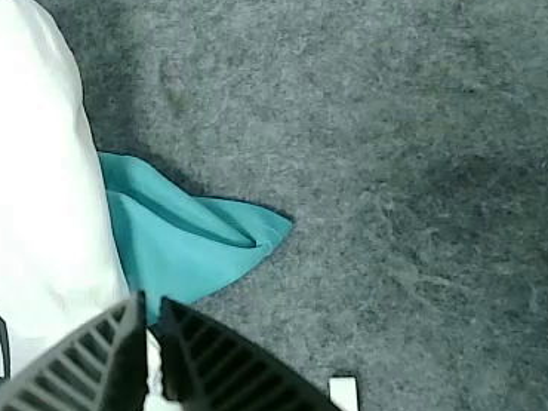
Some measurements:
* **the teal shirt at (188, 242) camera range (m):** 0.285
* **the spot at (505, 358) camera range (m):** 0.273
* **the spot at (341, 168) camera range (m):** 0.297
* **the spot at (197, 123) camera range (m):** 0.310
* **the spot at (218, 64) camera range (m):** 0.315
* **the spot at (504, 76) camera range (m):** 0.295
